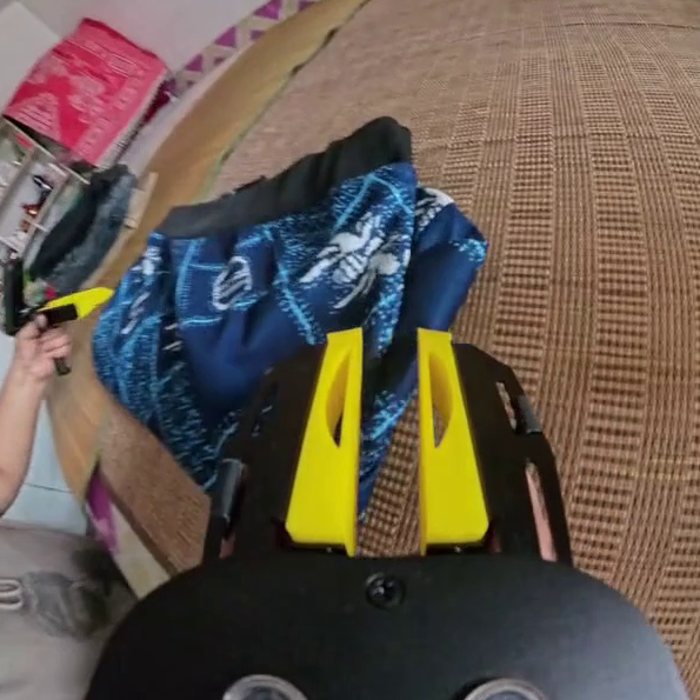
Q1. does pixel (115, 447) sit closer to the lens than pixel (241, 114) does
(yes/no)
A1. Yes.

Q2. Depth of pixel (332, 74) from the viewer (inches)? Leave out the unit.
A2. 18.6

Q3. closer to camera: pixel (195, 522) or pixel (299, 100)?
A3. pixel (195, 522)

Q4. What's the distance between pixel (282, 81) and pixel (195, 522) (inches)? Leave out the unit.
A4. 31.8

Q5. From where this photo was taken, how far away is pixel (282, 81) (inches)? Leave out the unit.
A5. 23.2

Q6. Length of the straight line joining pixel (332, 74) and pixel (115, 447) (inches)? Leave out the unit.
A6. 26.8

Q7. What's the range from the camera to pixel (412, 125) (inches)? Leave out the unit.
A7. 11.5

